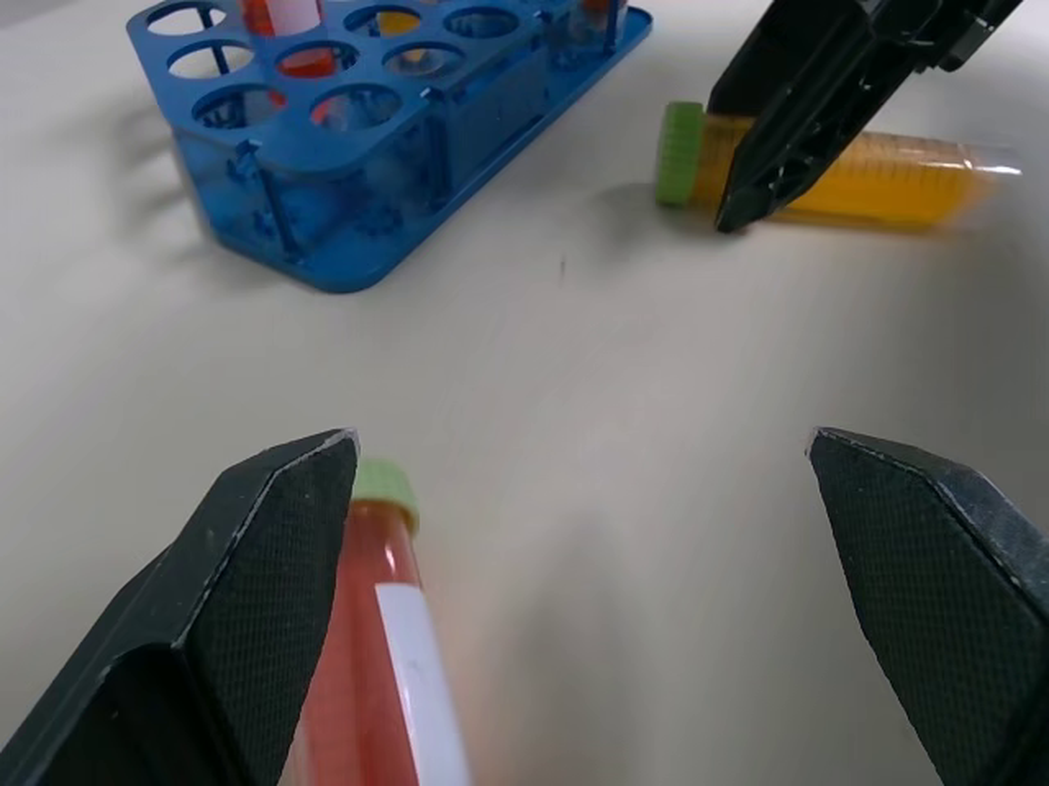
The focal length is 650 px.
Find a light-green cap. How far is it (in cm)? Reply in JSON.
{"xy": [682, 118], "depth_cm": 21.5}
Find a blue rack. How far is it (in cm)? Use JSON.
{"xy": [325, 176], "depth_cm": 18.1}
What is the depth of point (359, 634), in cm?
11.6
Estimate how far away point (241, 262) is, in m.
0.223
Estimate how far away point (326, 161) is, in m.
0.183
